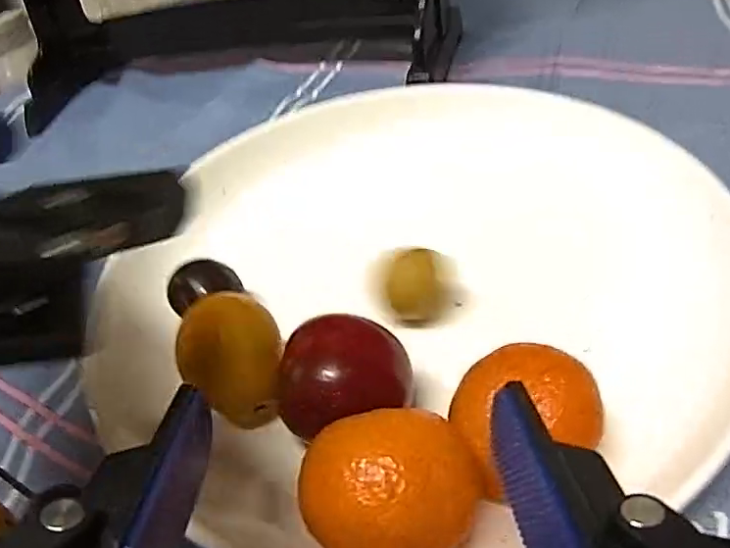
1. Keeping the yellow plum @ (229, 356) visible while masking the red plum @ (345, 373), from which side of the image should a card slide in: left or right?
A: right
B: left
A
2. A graduated filter darkens the photo progressively toward its bottom edge. Which of the orange @ (389, 486) or the red plum @ (345, 373) gets darkened more?
A: the red plum
B: the orange
B
3. If I put my fingers on the right side of the orange @ (389, 486), from the camera's view, are they between the orange @ (389, 486) and the yellow plum @ (229, 356)?
A: no
B: yes
A
